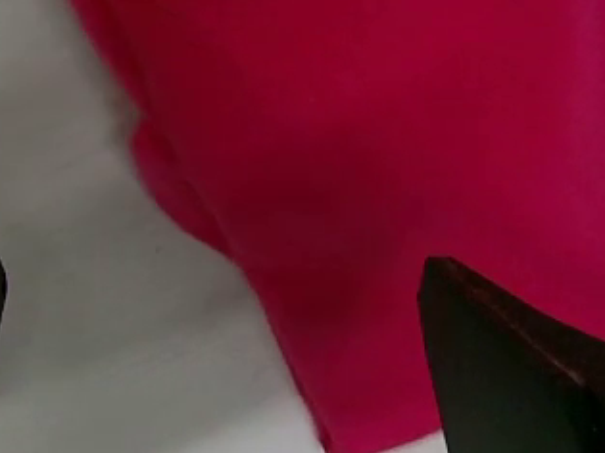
How far is point column 108, row 446 from me, looking through this camera? [inches] Round it. Don't use digits.
Eight inches.
Which of the two, point column 246, row 311 or point column 452, row 317, is further from the camera?
Point column 246, row 311.
Need depth of point column 198, row 381 from the camera. [inches] Round it. Don't use digits.
Nine inches.
Estimate the distance between the camera and point column 567, row 382. [inches] Round it. Don't use digits.
Three inches.
How far off is point column 231, row 417 from whoever took this picture? [inches] Round it. Don't use digits.
Nine inches.
Find the depth of point column 175, row 148. [inches] Round it. Don't use digits.
Seven inches.
Find the distance between point column 246, row 311 and point column 567, row 382. [inches] Round it. Don't use digits.
Five inches.
